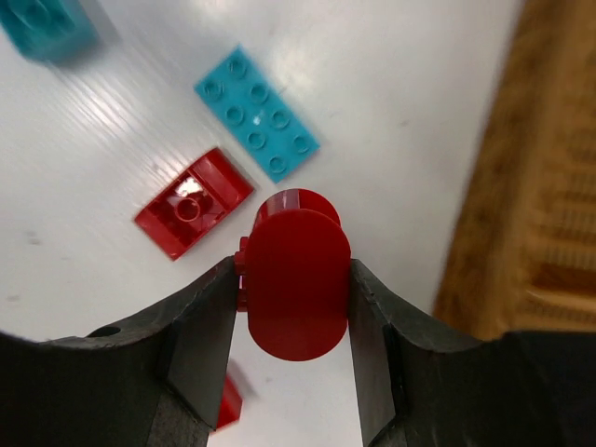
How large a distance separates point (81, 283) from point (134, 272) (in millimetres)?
33

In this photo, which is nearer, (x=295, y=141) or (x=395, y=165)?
(x=295, y=141)

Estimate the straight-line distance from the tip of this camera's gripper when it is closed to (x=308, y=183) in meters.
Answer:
0.07

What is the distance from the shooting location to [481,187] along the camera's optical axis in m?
0.20

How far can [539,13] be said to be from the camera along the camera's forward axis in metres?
0.17

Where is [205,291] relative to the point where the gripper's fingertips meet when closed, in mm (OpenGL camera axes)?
(-21, 0, 52)

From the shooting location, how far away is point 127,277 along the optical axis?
0.22m

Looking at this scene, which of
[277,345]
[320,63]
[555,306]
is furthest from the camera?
[320,63]

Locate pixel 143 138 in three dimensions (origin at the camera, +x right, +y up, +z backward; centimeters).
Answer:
(-8.9, 4.6, -20.0)

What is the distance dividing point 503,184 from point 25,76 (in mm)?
250

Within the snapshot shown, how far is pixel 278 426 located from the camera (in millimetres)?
245

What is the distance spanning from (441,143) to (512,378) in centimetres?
19.7

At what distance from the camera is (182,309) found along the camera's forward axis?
86mm

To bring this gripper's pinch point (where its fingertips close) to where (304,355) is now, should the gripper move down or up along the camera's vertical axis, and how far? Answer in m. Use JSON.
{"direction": "down", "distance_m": 0.031}

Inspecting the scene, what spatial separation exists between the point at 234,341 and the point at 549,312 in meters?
0.16

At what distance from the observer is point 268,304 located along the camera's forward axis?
130 mm

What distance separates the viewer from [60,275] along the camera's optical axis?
21.5 centimetres

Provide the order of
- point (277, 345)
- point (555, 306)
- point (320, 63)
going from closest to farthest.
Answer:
point (277, 345) → point (555, 306) → point (320, 63)

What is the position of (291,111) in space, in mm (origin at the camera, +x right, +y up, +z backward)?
(-7, 55, -184)

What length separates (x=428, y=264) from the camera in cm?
22.5

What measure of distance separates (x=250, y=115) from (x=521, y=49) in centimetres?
14.0

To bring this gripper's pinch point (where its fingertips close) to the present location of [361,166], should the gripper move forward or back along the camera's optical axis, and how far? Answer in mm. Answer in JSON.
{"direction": "forward", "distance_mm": 61}

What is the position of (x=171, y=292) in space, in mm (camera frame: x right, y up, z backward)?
(-81, -43, -221)

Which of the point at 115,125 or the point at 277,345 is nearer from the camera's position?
the point at 277,345

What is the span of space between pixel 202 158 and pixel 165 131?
0.095ft

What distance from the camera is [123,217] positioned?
0.21 metres

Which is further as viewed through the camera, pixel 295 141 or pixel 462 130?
pixel 462 130
